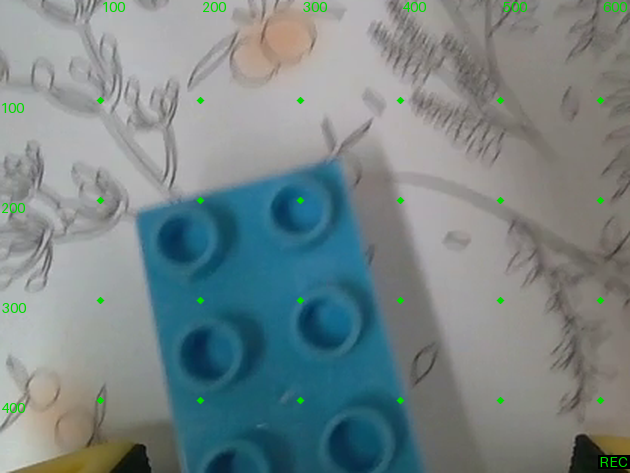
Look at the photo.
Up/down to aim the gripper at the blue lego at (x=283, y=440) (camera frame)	up
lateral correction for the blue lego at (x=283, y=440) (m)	0.011 left
